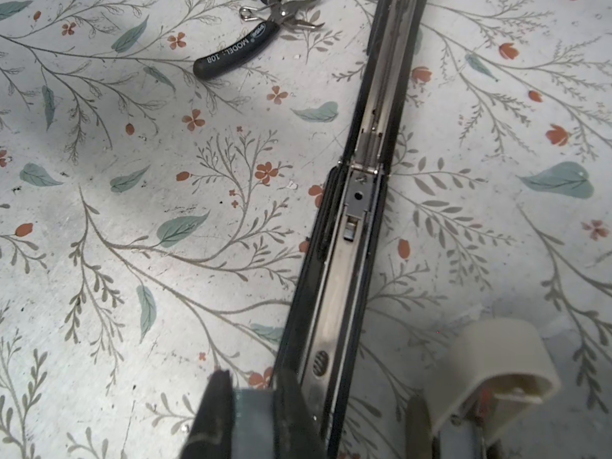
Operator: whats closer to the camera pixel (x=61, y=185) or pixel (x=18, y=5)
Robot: pixel (x=61, y=185)
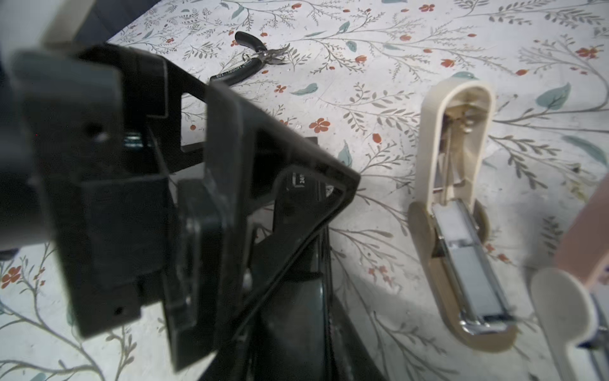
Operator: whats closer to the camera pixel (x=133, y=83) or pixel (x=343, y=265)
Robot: pixel (x=133, y=83)
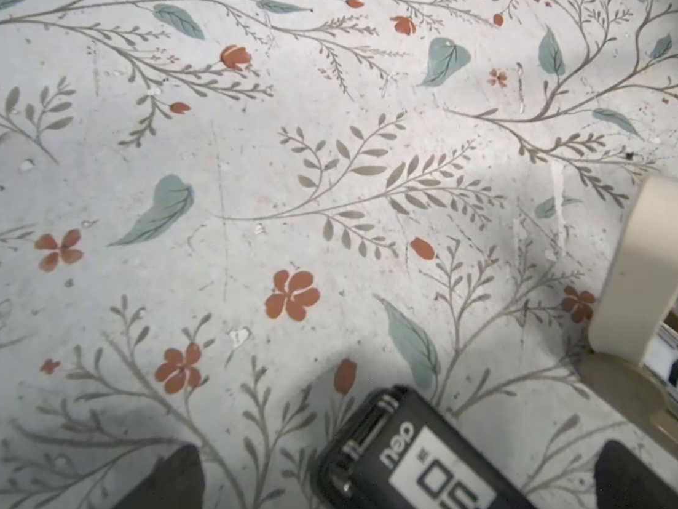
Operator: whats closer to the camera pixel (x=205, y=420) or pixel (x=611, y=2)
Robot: pixel (x=205, y=420)
